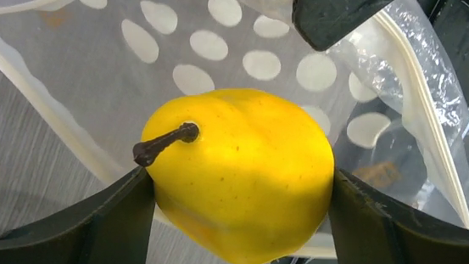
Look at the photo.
From the tips of the fingers, how far is it to the yellow pear @ [237, 160], in centimeters? Answer: 4.1
